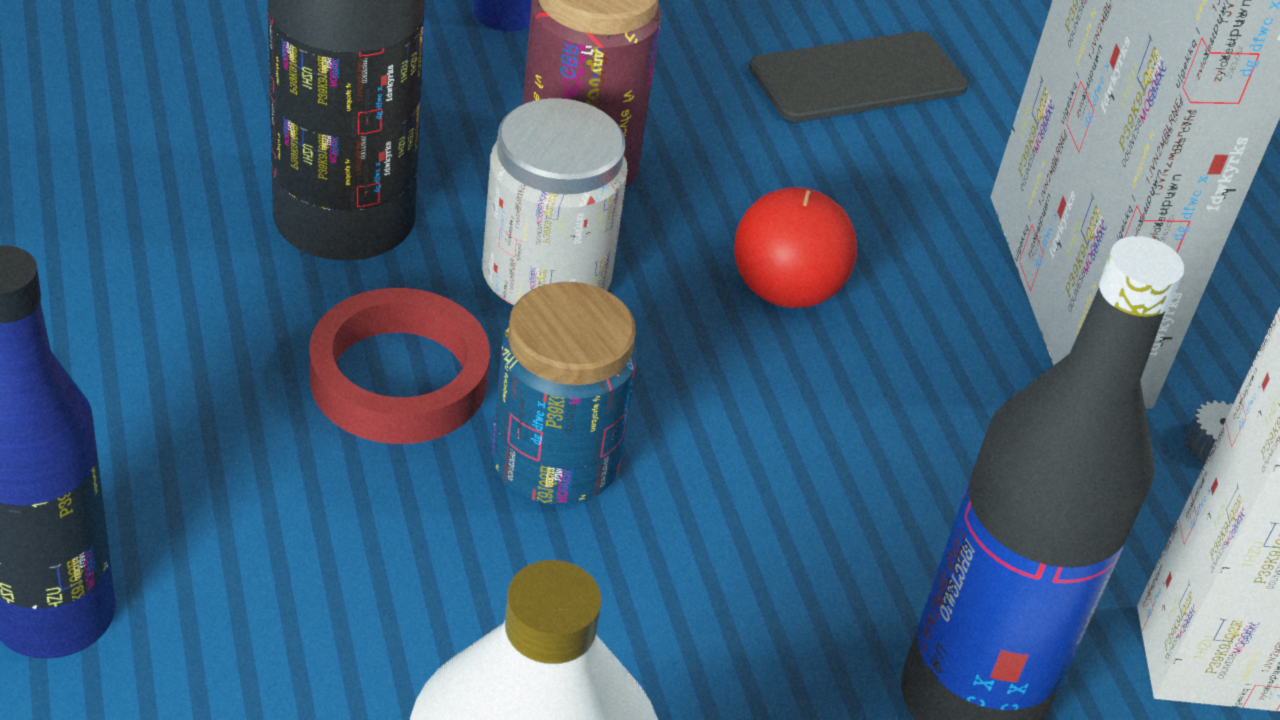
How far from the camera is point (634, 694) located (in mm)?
663

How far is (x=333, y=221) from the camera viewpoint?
45.33 inches

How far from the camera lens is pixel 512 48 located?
1.347 metres

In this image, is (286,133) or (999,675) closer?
(999,675)

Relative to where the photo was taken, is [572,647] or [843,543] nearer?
[572,647]

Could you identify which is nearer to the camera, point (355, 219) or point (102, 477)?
point (102, 477)

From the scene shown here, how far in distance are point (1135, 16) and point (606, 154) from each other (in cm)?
30.2

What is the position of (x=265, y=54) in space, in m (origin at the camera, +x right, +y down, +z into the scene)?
(-0.254, -0.207, 1.309)

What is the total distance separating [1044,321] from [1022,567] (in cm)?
35.2

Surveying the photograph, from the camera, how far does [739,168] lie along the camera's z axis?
4.203ft

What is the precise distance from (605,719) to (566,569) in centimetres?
5.4

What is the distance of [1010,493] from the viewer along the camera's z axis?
851mm

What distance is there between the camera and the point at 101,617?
95.1 cm

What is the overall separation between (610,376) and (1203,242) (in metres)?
0.342

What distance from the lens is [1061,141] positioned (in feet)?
3.823

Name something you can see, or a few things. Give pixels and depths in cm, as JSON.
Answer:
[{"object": "phone", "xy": [857, 76], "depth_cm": 135.6}, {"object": "jar", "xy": [553, 198], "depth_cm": 109.4}]

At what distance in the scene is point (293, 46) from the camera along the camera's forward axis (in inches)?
42.20

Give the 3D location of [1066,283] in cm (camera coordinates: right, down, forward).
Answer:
(25.6, -4.6, 115.8)
